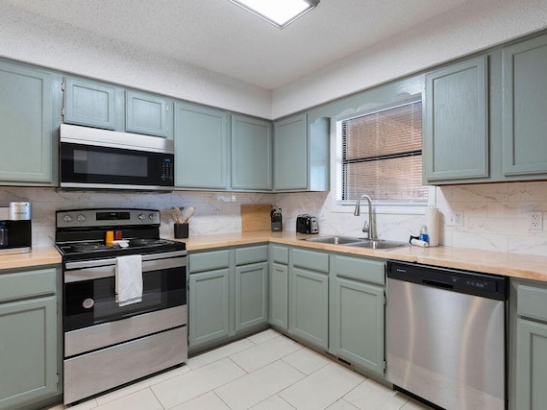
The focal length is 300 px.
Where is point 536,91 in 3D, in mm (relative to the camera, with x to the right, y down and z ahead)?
(1469, -632, 1663)

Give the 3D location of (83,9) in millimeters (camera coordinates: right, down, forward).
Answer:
(-1285, -1326, 2072)

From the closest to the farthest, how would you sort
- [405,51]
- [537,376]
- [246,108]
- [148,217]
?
[537,376]
[405,51]
[148,217]
[246,108]

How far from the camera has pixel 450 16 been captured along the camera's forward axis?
2027mm

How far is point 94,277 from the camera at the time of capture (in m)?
2.02

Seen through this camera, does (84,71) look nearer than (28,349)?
No

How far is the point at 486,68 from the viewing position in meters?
1.85

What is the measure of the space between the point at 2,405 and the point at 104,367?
516 millimetres

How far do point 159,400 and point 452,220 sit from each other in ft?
7.87

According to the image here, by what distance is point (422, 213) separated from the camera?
2.44 metres

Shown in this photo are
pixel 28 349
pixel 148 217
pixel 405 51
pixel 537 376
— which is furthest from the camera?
pixel 148 217

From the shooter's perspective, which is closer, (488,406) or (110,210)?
(488,406)

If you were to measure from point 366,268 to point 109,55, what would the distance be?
8.40 ft

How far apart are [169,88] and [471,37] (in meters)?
2.34

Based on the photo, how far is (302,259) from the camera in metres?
2.64

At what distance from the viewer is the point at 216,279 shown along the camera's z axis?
8.65 feet

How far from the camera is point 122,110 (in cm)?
246

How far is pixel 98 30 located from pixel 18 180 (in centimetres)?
125

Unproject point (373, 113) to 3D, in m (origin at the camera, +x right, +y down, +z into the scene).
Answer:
(0.97, -0.88, 2.91)

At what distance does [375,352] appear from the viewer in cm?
209

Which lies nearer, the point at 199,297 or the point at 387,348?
the point at 387,348

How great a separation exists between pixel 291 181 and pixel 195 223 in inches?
43.5

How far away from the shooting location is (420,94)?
250cm
